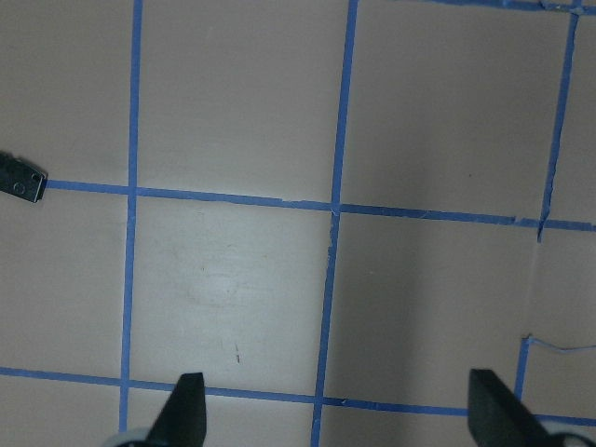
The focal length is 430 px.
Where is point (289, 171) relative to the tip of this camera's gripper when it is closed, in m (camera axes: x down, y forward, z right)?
(-0.120, 0.343, -0.026)

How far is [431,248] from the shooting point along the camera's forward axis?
51.0cm

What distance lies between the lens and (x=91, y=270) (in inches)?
20.52

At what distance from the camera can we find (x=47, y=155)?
50.6 cm

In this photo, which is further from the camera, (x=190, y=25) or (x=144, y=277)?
(x=144, y=277)

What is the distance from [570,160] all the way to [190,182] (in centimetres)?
44.0

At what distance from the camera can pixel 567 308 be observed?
515 millimetres

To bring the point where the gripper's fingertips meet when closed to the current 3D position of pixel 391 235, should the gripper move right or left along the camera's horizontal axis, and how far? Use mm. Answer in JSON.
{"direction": "right", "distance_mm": 95}

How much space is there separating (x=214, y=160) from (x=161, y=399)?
304 mm

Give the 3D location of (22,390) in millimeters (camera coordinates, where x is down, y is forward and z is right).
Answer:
(208, 540, -349)

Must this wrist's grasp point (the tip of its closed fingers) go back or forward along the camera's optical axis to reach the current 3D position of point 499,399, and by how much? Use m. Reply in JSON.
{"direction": "back", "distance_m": 0.037}

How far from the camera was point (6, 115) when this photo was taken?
19.76 inches

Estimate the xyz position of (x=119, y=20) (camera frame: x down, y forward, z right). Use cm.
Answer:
(-23.2, 48.7, -20.4)

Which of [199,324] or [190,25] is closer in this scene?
[190,25]

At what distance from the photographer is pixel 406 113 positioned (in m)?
0.493

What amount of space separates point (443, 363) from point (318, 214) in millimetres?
237

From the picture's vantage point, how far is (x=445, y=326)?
0.520 metres

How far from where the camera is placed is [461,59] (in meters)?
0.485

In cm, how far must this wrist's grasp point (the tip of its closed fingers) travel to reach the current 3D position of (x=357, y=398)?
40.8

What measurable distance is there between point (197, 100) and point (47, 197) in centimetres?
21.4

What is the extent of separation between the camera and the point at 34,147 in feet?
1.659

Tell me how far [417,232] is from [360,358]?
0.169 m

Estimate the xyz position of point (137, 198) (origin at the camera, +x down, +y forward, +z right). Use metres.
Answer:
(-0.031, 0.510, -0.193)

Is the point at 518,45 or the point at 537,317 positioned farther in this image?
the point at 537,317

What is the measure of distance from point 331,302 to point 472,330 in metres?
0.174
